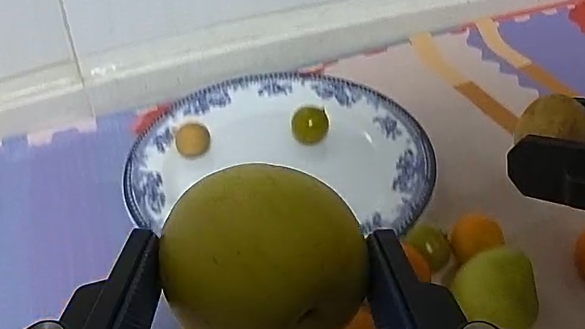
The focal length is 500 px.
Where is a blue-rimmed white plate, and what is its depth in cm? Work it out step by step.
Location: (377, 157)
Opposite edges: (130, 152), (433, 154)
Span in pixels = sqrt((433 - 130)^2 + (154 - 152)^2) = 303 px
Real span: about 22.2 cm
Distance = focal length * real span / span in pixels = 500 * 22.2 / 303 = 36.6 cm
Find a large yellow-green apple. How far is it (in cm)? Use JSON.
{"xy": [260, 248], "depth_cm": 10.0}
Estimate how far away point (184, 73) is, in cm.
42.1
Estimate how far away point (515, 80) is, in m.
0.430
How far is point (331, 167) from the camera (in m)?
0.351
